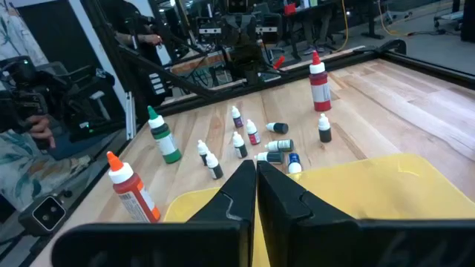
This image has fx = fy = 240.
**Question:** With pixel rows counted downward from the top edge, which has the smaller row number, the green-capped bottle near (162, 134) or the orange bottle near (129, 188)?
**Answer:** the green-capped bottle

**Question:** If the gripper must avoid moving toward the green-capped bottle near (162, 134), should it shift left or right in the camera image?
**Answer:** right

